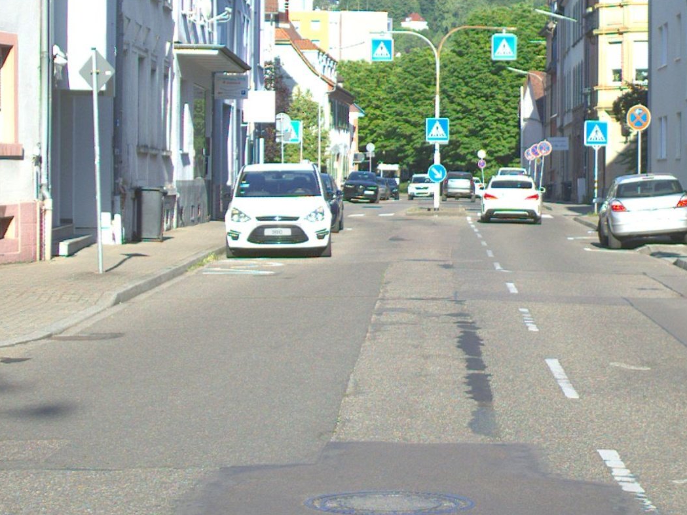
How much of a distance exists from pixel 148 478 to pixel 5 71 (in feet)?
67.1

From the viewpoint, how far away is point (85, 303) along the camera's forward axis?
25168 millimetres

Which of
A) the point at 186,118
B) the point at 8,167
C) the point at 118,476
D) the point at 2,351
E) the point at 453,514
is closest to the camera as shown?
the point at 453,514

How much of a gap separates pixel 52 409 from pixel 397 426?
2.28 m

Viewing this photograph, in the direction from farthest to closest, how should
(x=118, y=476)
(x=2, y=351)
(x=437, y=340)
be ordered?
1. (x=437, y=340)
2. (x=2, y=351)
3. (x=118, y=476)

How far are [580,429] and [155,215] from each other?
99.9ft

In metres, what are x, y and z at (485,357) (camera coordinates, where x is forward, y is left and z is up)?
(18.46, -1.17, -0.82)

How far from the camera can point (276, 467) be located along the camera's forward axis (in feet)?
38.0

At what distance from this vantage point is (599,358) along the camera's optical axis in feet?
61.6

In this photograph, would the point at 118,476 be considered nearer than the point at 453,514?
No

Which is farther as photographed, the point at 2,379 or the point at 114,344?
the point at 114,344

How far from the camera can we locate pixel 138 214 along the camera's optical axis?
4069 centimetres

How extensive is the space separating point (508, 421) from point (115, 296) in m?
12.2

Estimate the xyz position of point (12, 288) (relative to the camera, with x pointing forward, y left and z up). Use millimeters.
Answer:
(26100, 3838, -350)

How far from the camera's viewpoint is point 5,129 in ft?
102

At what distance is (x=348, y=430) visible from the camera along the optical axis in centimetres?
1335

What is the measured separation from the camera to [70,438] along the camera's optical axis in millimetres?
12884

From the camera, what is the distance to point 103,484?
1090cm

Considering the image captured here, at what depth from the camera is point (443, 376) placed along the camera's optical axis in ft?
55.5

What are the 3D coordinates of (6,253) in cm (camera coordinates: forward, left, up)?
(3100, 464, 5)

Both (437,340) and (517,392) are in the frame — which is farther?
(437,340)

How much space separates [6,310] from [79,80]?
12.6 m

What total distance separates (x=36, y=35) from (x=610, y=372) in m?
16.6
